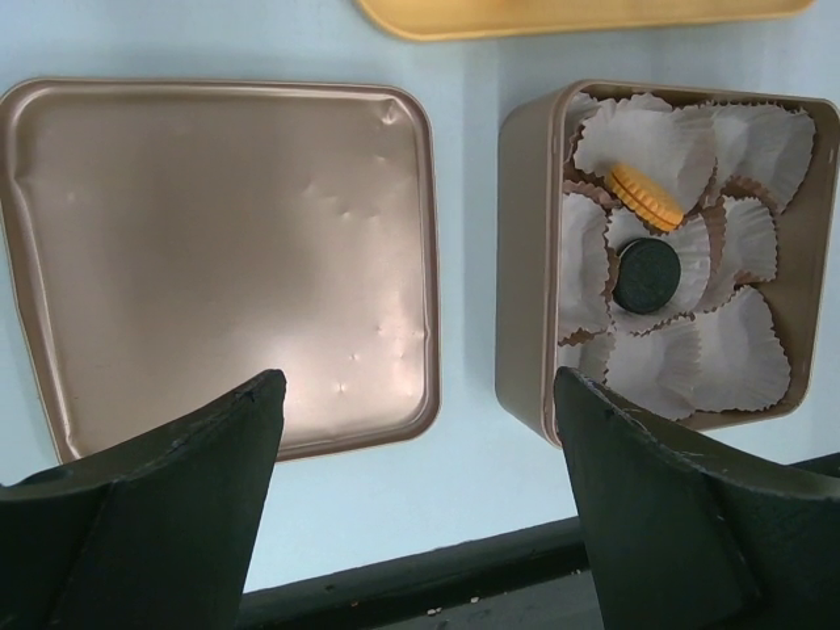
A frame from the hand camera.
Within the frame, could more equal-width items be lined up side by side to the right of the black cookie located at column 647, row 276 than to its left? No.
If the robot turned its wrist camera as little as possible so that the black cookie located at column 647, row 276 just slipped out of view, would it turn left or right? Left.
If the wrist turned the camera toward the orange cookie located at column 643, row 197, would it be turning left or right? Right.
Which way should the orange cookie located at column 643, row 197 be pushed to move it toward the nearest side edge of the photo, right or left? Right.
